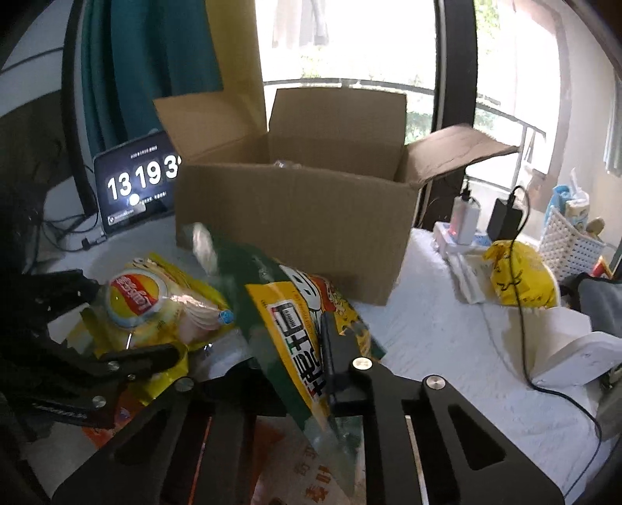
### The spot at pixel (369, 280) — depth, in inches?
8.5 inches.

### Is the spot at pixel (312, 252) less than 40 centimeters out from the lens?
Yes.

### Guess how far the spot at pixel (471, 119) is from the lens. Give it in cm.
29.9 centimeters.

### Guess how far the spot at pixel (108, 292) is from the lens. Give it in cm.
12.3 centimeters.

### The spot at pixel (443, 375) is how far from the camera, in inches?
6.7 inches.

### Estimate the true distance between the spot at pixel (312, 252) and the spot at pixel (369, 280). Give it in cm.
5.9 centimeters.

